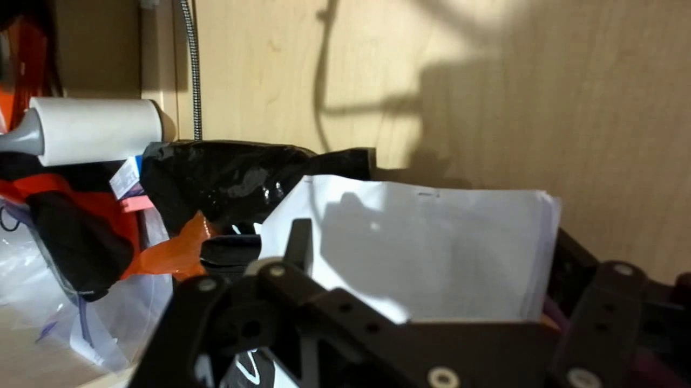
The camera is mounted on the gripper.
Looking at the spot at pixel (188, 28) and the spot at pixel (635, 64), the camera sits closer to the spot at pixel (635, 64).
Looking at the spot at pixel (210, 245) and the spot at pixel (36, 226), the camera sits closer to the spot at pixel (210, 245).
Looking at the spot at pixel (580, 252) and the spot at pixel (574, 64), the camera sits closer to the spot at pixel (580, 252).
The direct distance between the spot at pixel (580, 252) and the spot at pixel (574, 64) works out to 9.3cm.
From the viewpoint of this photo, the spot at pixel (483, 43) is 20.2cm away.
